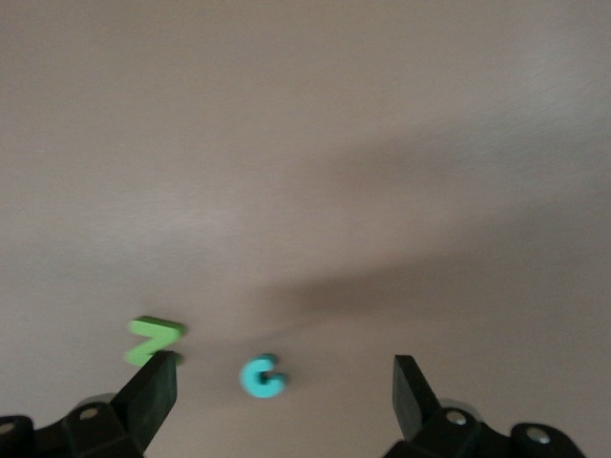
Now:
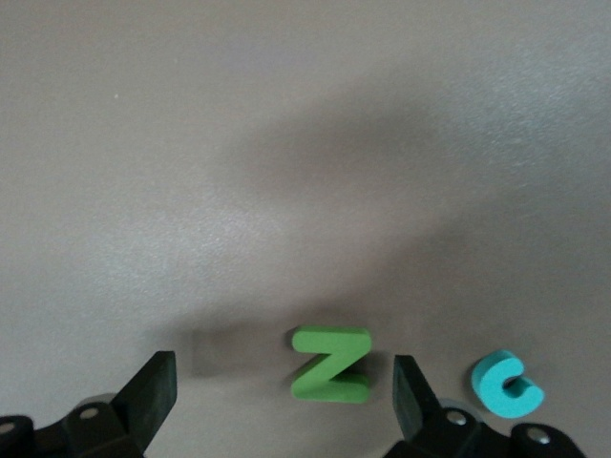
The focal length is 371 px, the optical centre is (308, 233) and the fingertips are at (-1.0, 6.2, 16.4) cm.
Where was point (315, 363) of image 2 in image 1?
[143, 342]
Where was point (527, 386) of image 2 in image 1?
[271, 379]
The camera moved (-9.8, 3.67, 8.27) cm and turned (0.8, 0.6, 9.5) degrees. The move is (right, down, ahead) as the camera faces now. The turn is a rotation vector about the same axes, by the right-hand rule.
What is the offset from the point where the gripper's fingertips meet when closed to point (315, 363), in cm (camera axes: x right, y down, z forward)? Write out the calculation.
Same point in image 1: (143, 342)
Lens distortion: small
Without the rotation = (143, 342) rotated by (-0.8, -0.6, -9.5) degrees = (158, 374)
Disparity in x = 158 - 315 = -157 px
Pixels from centre = 158 - 308 = -150 px
Depth = (focal length * move right - pixels from centre * move ahead) / disparity = (371 * (-9.8) - (-150) * 8.27) / (-157) = (-3635.8 - (-1240.5)) / (-157) = -2395.3 / (-157) = 15.3 cm
Right of the camera = (x - centre x) * depth / focal length = (315 - 308) * 15.3 / 371 = 0.3 cm
Down from the camera = (y - centre y) * depth / focal length = (363 - 233) * 15.3 / 371 = 5.4 cm
From the fingertips = (right, down, depth) - fingertips = (0.3, 5.4, 15.3) - (-1.0, 6.2, 16.4) = (1.3, -0.8, -1.1) cm
Is that point where the fingertips would close? yes
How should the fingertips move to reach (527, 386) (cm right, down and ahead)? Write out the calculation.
Same point in image 1: (271, 379)
Lens distortion: small
Without the rotation = (271, 379) rotated by (-0.8, -0.6, -9.5) degrees = (292, 390)
Disparity in x = 292 - 527 = -235 px
Pixels from centre = 292 - 308 = -16 px
Depth = (focal length * move right - pixels from centre * move ahead) / disparity = (371 * (-9.8) - (-16) * 8.27) / (-235) = (-3635.8 - (-132.32)) / (-235) = -3503.48 / (-235) = 14.9 cm
Right of the camera: about 8.9 cm
Down from the camera: about 6.3 cm
From the fingertips = (right, down, depth) - fingertips = (8.9, 6.3, 14.9) - (-1.0, 6.2, 16.4) = (9.9, 0.1, -1.5) cm
Is that point where the fingertips would close? no
